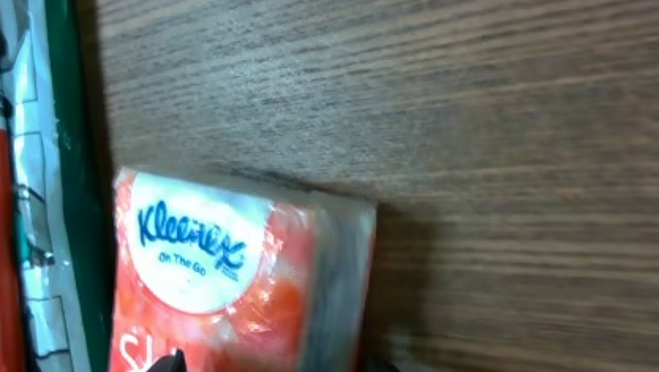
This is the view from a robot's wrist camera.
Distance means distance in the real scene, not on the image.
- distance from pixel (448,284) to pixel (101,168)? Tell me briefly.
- About 4.1 in.
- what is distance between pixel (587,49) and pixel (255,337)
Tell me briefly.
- Best guess: 3.0 in.
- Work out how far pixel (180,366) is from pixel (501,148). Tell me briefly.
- roughly 2.7 in
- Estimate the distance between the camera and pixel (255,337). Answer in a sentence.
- It's 3.6 in away.
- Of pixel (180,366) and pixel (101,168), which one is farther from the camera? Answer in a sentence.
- Pixel (101,168) sits farther back.
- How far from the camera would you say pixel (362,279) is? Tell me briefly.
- Roughly 4.0 in from the viewpoint.
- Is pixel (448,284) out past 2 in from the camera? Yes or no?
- yes
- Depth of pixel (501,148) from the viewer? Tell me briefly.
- Maybe 3.8 in.
